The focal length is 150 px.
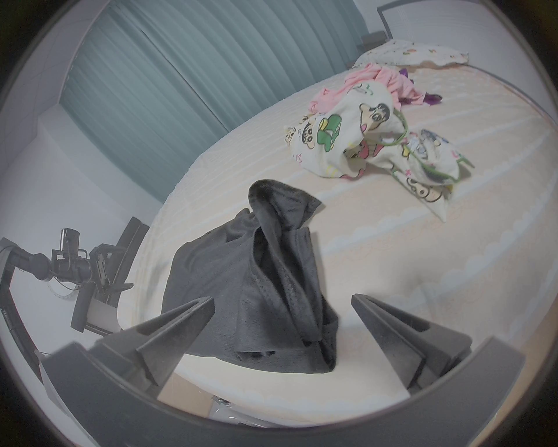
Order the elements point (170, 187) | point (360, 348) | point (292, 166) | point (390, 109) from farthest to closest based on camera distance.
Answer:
point (170, 187) > point (292, 166) > point (390, 109) > point (360, 348)

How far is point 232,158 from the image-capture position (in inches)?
21.42

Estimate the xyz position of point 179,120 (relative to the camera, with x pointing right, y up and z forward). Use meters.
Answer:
(-1.028, 1.073, 1.188)

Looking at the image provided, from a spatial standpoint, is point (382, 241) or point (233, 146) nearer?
point (382, 241)

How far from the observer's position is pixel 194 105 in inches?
43.79

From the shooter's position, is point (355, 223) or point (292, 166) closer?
point (355, 223)

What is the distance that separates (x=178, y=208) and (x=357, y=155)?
0.677 m

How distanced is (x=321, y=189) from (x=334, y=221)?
0.198 ft

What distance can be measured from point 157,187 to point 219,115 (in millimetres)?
1417

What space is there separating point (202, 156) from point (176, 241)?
41.17 inches

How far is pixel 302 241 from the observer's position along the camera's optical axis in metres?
0.157

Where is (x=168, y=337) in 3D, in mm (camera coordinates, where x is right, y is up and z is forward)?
(-48, -50, 47)

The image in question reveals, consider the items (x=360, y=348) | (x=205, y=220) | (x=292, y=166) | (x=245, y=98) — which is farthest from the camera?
(x=245, y=98)

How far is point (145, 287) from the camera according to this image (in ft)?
1.177

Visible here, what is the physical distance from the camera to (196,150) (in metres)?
1.477

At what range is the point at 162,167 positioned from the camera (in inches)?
61.94

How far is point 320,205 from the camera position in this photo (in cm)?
19.6

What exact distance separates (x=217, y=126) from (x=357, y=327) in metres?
1.761

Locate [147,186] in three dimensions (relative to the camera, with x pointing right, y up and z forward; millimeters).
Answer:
(-1932, 551, 1757)

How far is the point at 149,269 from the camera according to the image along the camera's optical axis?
1.329 feet

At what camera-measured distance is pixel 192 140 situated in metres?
1.384

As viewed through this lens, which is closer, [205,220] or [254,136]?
[205,220]

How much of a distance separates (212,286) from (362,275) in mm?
184
